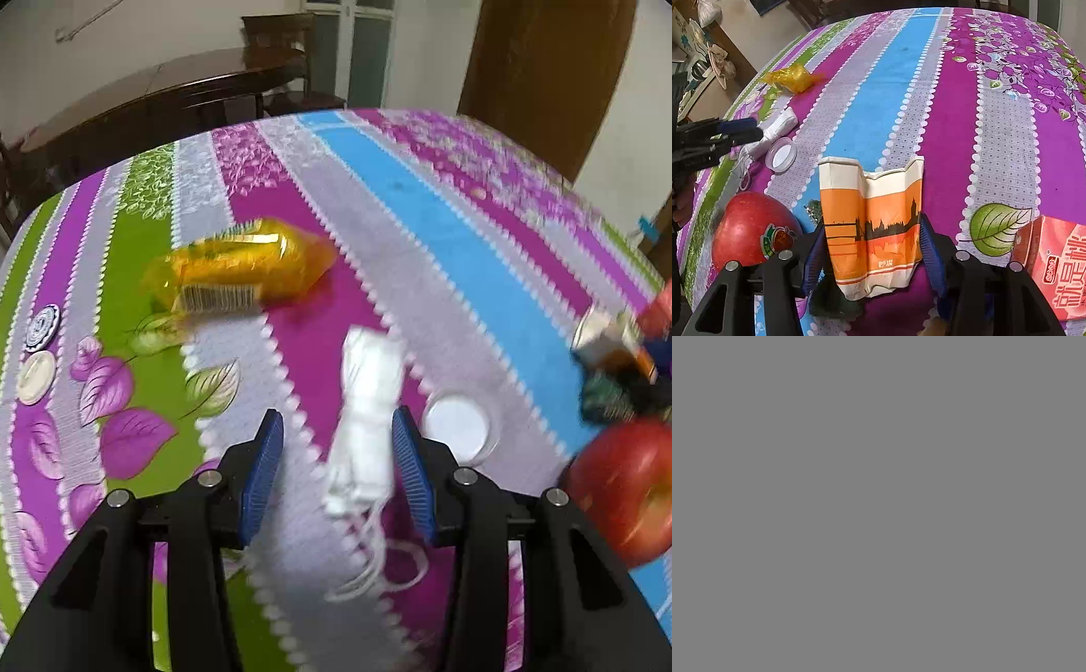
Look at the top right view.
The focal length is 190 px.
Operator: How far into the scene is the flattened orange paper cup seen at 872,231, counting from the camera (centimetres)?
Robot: Somewhere near 11.5 centimetres.
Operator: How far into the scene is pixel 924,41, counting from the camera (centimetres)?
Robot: Somewhere near 23.4 centimetres.
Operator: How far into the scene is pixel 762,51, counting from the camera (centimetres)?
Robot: Somewhere near 104.5 centimetres.
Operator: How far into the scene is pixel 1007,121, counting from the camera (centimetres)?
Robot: Somewhere near 14.0 centimetres.
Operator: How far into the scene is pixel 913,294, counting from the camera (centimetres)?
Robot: Somewhere near 10.4 centimetres.
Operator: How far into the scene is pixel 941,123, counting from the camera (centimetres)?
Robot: Somewhere near 15.9 centimetres.
